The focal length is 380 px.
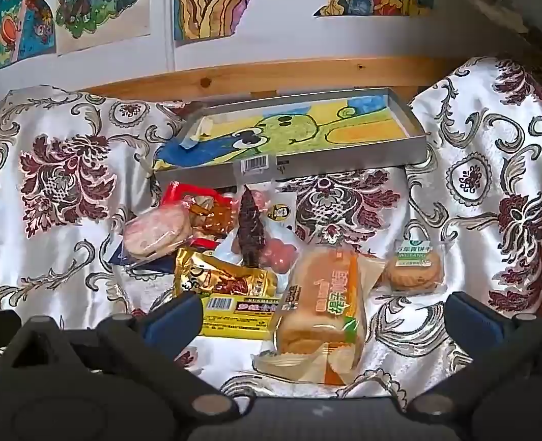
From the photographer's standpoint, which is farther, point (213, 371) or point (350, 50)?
point (350, 50)

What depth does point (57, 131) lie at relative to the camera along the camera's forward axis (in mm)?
490

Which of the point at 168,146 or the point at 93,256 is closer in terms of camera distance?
the point at 93,256

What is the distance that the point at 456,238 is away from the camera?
331 mm

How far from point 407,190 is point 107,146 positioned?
1.356ft

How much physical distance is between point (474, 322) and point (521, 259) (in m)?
0.23

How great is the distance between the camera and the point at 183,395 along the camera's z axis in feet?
0.20

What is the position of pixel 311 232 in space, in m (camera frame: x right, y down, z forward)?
(0.042, 0.013, 0.396)

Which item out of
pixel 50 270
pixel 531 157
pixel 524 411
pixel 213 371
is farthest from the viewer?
pixel 50 270

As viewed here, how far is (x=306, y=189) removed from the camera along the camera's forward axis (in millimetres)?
439

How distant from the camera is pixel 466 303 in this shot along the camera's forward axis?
10.5cm

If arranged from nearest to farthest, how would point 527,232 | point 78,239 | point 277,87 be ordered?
1. point 527,232
2. point 78,239
3. point 277,87

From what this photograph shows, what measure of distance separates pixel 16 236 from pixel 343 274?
39.0cm

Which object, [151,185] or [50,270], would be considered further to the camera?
[151,185]

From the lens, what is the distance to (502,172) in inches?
13.25

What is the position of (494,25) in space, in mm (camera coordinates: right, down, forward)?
(449, -404, 601)

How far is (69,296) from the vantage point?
1.127 feet

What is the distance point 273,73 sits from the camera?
645mm

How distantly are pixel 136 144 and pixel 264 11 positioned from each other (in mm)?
367

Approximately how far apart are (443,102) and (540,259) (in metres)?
0.34

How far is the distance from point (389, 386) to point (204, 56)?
693 mm

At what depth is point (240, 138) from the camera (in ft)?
1.99

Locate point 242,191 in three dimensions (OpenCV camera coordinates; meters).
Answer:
(-0.036, -0.036, 0.474)
